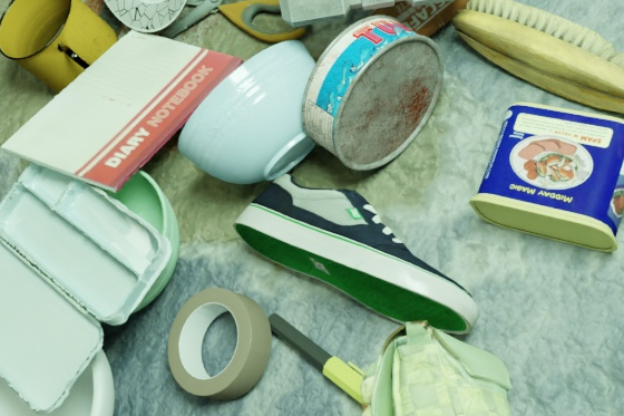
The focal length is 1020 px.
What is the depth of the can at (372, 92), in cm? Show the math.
Opposite edges: (417, 32), (326, 149)
Actual size across the view ≈ 12.9 cm
Apparent size = √((417 − 326)² + (149 − 32)²) = 148 px
Distance = focal length × actual size ÷ apparent size = 1020 × 12.9 ÷ 148 = 88.9 cm
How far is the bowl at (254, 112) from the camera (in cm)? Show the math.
Opposite edges: (271, 45), (271, 180)
Actual size across the view ≈ 12.2 cm
Apparent size = 180 − 45 = 135 px
Distance = focal length × actual size ÷ apparent size = 1020 × 12.2 ÷ 135 = 92.2 cm
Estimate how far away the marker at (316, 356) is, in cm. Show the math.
Opposite edges: (268, 315), (361, 390)
Actual size across the view ≈ 10.1 cm
Apparent size = √((361 − 268)² + (390 − 315)²) = 119 px
Distance = focal length × actual size ÷ apparent size = 1020 × 10.1 ÷ 119 = 86.6 cm
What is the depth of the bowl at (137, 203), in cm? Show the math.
Opposite edges: (30, 168), (149, 304)
Actual size across the view ≈ 17.2 cm
Apparent size = √((149 − 30)² + (304 − 168)²) = 181 px
Distance = focal length × actual size ÷ apparent size = 1020 × 17.2 ÷ 181 = 96.9 cm
